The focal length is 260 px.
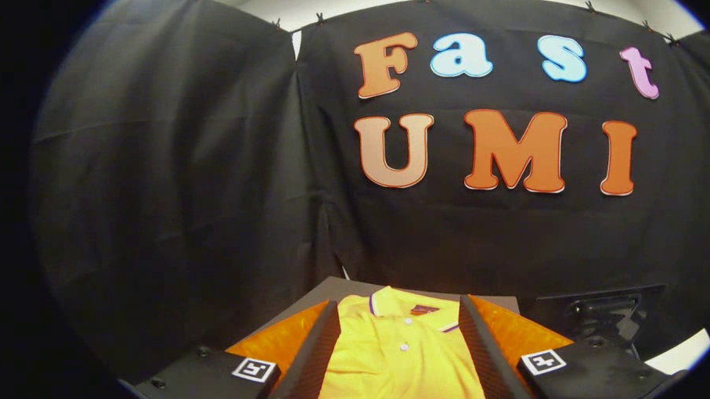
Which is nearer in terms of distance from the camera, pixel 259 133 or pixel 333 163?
pixel 259 133

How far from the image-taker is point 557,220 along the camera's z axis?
732mm

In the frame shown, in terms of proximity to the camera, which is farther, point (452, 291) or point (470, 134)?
point (452, 291)

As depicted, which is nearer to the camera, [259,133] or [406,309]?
[406,309]

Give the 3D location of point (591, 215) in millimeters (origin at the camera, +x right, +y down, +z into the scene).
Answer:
(870, 69, 651)

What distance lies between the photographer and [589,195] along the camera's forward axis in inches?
25.48

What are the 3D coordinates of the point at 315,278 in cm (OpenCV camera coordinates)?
(-20.8, 44.1, 120.7)

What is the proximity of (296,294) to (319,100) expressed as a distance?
42.30 inches

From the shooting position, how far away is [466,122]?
2.813 ft

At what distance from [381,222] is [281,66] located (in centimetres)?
100.8

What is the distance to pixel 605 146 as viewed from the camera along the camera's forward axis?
1.895ft

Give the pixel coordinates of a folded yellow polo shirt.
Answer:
(401, 371)

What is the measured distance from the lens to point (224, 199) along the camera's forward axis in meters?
0.86

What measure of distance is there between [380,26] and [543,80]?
0.81 meters

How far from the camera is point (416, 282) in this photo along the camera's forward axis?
44.23 inches

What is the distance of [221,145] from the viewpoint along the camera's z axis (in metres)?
0.85

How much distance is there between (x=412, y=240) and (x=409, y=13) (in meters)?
1.25

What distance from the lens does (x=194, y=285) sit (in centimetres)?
72.9
